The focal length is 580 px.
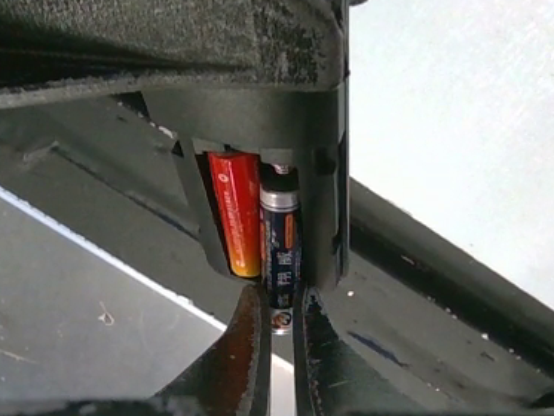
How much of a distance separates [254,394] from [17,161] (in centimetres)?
36.2

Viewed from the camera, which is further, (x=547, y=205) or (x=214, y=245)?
(x=547, y=205)

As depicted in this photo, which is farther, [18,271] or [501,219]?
[18,271]

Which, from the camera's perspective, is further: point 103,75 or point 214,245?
point 214,245

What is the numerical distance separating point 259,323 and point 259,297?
0.018 meters

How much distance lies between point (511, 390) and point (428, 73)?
232mm

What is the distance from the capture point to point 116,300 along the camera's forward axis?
0.450 m

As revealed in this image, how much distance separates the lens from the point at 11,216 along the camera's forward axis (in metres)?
0.429

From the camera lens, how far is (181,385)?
0.083 m

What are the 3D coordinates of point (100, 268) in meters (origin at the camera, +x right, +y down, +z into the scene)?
(-0.131, 0.045, 0.434)

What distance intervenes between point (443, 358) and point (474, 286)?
64 millimetres

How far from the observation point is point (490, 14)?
0.267 meters

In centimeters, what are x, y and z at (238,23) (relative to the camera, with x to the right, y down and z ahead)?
(-0.6, -2.8, 8.9)

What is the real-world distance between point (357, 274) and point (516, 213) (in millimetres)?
104

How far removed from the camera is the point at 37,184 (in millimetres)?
400

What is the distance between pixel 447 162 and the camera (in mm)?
314

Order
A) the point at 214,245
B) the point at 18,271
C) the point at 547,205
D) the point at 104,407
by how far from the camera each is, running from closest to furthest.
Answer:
the point at 104,407, the point at 214,245, the point at 547,205, the point at 18,271

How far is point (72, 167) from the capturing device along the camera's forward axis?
0.383m

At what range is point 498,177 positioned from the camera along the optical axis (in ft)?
1.017

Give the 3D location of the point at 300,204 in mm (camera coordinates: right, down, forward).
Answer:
(5, -1, 126)

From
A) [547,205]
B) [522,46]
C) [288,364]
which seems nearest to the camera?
[288,364]

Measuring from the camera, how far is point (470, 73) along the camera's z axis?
0.933 feet

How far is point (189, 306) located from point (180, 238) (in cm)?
6.5
